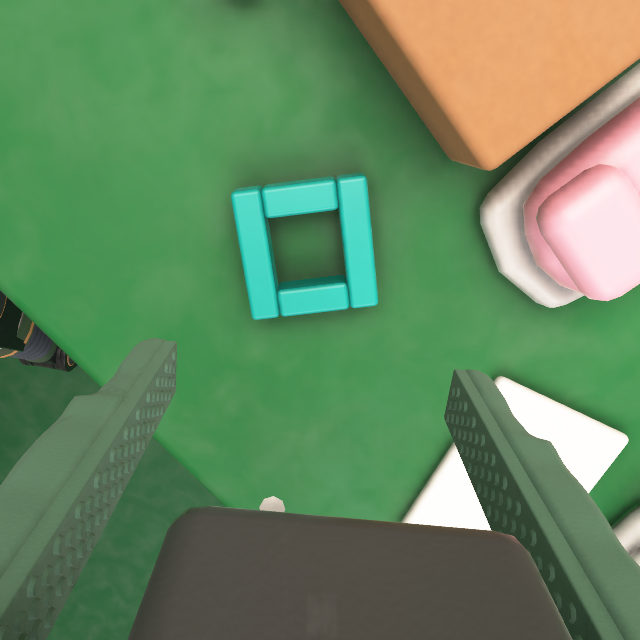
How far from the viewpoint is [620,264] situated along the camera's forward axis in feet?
0.96

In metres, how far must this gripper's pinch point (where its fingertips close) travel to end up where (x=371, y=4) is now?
0.17

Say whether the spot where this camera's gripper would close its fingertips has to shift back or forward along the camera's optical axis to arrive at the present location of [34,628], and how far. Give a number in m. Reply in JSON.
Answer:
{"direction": "back", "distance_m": 0.085}

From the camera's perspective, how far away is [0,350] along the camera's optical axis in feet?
2.58

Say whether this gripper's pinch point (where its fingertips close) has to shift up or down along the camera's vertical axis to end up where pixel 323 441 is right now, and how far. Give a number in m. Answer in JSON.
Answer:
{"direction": "down", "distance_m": 0.070}

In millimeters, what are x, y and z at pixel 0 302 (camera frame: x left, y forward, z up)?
(411, 723, 22)

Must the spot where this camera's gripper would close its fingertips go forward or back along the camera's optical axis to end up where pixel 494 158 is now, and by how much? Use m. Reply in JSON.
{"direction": "forward", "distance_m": 0.095}

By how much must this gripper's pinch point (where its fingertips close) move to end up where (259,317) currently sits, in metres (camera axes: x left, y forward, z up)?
(0.036, 0.183, 0.020)

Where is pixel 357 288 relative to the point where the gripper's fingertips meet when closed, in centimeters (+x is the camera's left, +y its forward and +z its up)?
(-2.5, 17.7, 3.7)

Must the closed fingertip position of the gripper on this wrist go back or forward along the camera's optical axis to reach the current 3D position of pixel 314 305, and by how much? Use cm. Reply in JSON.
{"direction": "forward", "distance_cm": 18.0}

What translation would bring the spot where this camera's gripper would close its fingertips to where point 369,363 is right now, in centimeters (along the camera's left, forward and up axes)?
(-3.6, 21.8, -1.2)

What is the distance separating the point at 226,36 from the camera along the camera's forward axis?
0.32 m

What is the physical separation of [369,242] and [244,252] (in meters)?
0.07

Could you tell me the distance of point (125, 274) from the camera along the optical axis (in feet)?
1.19

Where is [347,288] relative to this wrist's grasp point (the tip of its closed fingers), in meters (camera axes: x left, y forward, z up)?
(-0.019, 0.179, 0.037)

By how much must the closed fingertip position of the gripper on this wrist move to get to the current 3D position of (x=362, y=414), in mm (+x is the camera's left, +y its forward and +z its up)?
(-32, 231, -49)

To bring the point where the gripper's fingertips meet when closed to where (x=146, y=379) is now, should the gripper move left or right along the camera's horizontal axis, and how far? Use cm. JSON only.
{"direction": "left", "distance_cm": 4.1}

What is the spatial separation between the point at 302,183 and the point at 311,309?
0.08m

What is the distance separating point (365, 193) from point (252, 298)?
3.66 inches

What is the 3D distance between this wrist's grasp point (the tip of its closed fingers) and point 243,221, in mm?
185
